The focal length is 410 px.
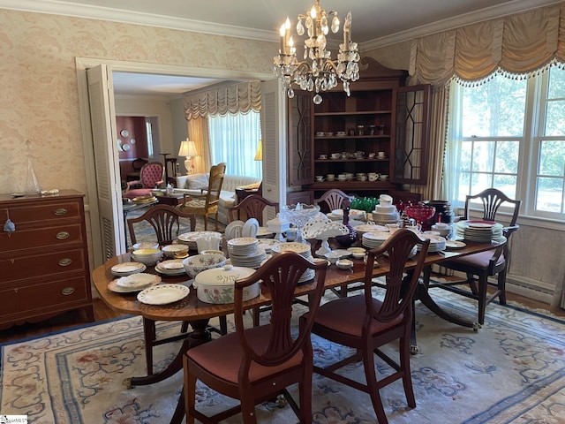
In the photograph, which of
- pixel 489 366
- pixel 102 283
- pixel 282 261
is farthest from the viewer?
pixel 489 366

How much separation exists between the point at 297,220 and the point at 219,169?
14.0ft

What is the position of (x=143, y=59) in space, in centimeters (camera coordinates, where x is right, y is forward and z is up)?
(-127, 380, 139)

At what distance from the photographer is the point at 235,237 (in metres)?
2.47

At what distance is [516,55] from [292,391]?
128 inches

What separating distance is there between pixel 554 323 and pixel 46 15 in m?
4.74

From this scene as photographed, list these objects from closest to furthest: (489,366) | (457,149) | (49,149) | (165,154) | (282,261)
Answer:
(282,261)
(489,366)
(49,149)
(457,149)
(165,154)

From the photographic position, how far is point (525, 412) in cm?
220

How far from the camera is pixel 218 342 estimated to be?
1998 millimetres

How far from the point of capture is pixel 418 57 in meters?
4.37

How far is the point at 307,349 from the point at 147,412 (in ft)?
3.38

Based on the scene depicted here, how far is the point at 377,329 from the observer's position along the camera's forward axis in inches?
83.9

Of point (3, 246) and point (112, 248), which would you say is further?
point (112, 248)

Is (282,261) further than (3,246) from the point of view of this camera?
No

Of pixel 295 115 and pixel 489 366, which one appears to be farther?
pixel 295 115

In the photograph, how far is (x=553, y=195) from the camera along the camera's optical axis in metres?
3.64

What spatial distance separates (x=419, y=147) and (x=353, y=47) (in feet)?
7.40

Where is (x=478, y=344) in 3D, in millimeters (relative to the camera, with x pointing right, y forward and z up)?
(1389, 2932, -933)

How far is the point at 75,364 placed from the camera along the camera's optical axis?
2746 mm

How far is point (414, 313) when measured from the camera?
10.8ft

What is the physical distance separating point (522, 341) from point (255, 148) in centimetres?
561

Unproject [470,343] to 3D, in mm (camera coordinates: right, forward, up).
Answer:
(1338, 2943, -930)

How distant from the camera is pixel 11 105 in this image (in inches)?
132
